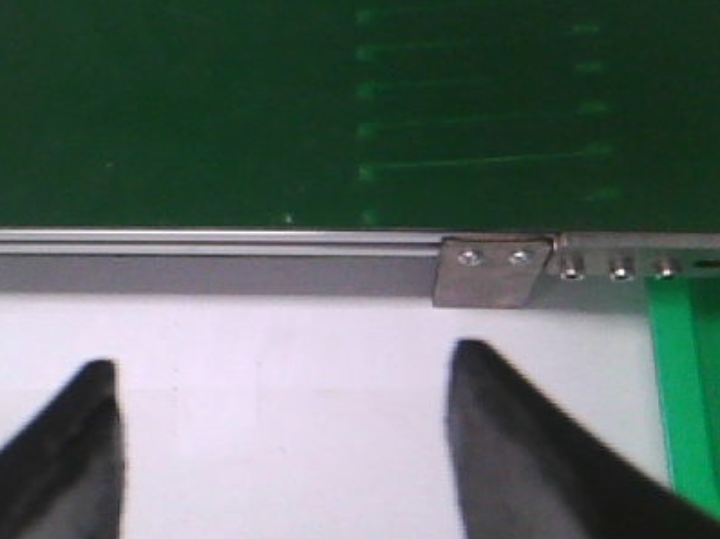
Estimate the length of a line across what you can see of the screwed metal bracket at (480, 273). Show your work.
True size ≈ 3.4 cm
Edges: (436, 273), (541, 273)
Apparent size = 541 − 436 = 105 px
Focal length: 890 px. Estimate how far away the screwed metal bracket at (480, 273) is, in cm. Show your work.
Depth = focal length × true size / apparent size = 890 × 3.4 / 105 = 28.8 cm
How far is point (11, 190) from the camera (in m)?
0.296
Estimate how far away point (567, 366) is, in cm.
32.8
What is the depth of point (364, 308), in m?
0.344
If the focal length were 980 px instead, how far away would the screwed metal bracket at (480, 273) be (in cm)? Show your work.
Depth = focal length × true size / apparent size = 980 × 3.4 / 105 = 31.7 cm
